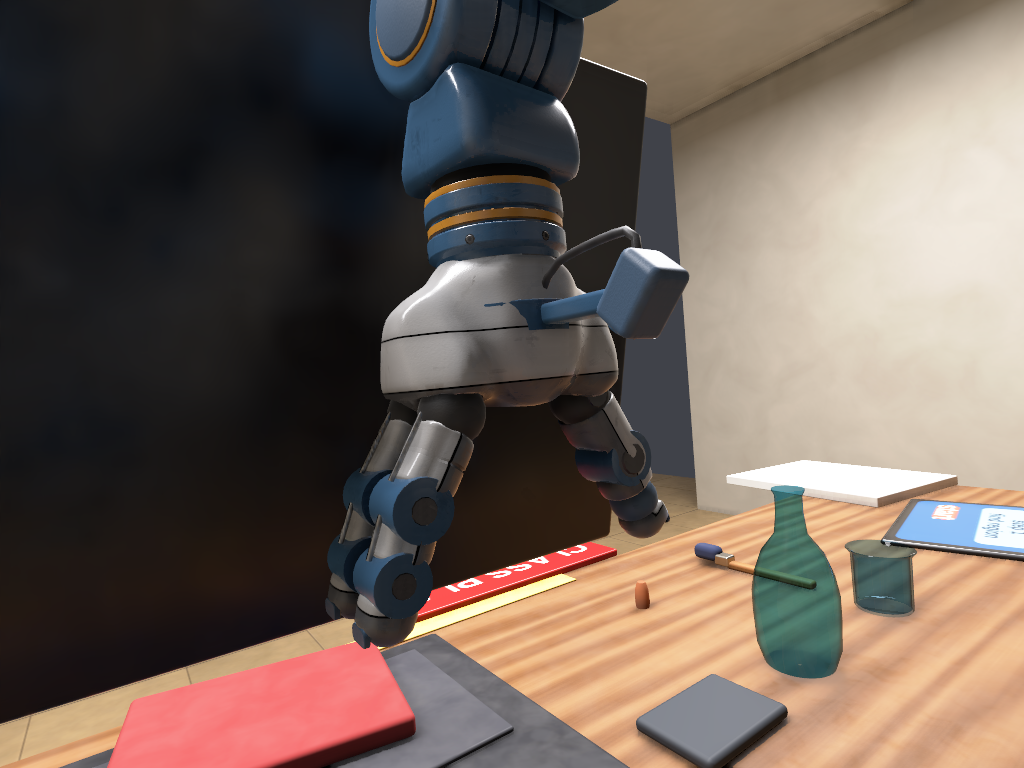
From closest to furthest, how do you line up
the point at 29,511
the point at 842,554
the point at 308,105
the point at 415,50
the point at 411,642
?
the point at 415,50, the point at 29,511, the point at 308,105, the point at 411,642, the point at 842,554

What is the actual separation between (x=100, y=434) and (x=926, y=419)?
12.469 feet

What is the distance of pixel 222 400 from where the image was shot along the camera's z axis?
28.3 cm

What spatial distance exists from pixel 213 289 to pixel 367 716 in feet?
1.490

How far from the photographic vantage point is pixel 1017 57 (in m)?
2.727

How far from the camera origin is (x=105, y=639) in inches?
10.66

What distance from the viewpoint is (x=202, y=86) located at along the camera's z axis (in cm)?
25.6

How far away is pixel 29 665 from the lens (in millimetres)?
255

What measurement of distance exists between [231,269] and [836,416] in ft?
12.795

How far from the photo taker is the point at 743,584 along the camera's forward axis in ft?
3.002

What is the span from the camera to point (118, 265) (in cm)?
24.9

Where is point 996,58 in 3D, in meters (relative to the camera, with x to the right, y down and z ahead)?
(2.398, -1.611, 2.790)

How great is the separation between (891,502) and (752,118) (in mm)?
3339

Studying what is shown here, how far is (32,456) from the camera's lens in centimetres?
24.3

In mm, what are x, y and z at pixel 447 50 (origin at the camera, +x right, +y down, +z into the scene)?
(-24, -124, 209)

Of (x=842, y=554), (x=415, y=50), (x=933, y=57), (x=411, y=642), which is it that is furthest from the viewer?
(x=933, y=57)

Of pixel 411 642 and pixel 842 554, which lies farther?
pixel 842 554

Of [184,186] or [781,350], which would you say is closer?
[184,186]

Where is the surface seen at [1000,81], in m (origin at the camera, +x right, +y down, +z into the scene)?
(2.412, -1.493, 2.783)

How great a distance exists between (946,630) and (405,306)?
0.851 metres

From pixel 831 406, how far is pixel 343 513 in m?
3.830

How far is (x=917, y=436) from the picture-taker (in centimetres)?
316.6

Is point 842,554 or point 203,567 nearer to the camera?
point 203,567
